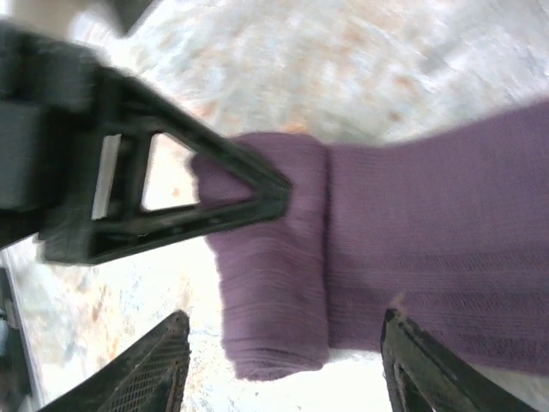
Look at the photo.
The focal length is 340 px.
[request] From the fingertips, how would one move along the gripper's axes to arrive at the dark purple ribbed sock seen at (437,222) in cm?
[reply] right by 5.7cm; up by 1.3cm; forward by 4.1cm
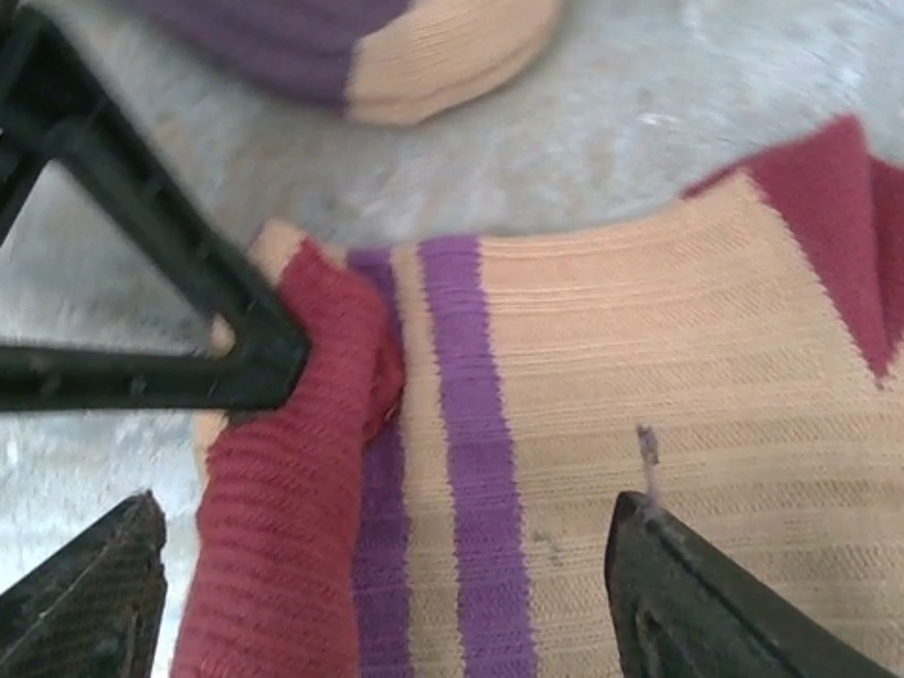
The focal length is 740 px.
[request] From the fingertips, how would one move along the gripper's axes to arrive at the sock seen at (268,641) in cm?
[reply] left by 1.8cm; down by 3.2cm; forward by 0.8cm
